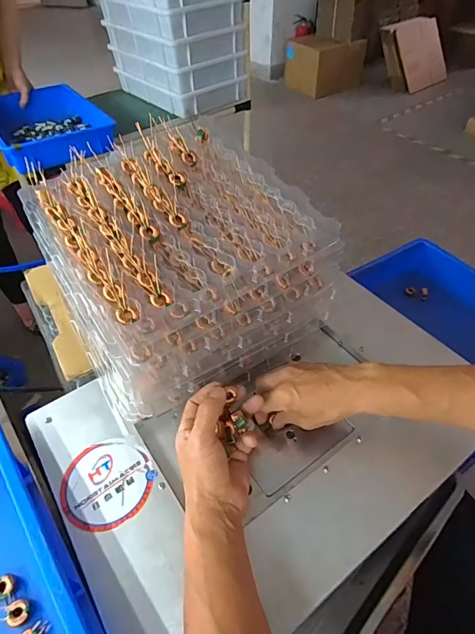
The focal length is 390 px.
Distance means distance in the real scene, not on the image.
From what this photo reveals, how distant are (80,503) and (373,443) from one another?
1.108 ft

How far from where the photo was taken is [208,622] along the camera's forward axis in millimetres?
303

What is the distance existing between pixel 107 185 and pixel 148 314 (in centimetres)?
20.1

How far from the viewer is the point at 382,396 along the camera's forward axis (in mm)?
401

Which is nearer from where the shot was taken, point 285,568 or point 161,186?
point 285,568

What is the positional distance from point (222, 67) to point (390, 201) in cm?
126.9

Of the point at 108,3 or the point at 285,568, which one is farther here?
the point at 108,3

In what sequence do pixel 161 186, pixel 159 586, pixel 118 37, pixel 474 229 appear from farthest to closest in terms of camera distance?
pixel 474 229 > pixel 118 37 > pixel 161 186 > pixel 159 586

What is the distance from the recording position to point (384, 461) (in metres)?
0.473

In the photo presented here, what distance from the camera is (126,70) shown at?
4.327ft

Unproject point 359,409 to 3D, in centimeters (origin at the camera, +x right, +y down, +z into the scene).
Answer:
(12.8, 9.7, 41.1)

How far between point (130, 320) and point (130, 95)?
1.274 meters

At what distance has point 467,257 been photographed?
184.5 cm

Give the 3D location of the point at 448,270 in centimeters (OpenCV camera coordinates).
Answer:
(42.2, -9.2, 78.5)

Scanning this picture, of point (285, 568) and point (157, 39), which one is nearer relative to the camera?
point (285, 568)

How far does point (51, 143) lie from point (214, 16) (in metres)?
0.581

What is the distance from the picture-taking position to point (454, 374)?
386mm

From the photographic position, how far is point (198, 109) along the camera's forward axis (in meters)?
1.218

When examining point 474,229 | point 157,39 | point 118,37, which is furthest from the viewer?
point 474,229

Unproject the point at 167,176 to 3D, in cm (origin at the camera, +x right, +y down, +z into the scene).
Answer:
(-9.0, -18.1, 50.5)

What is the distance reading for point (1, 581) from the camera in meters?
0.386

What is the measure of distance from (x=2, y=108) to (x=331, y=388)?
4.248 ft

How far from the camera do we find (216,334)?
1.449 feet
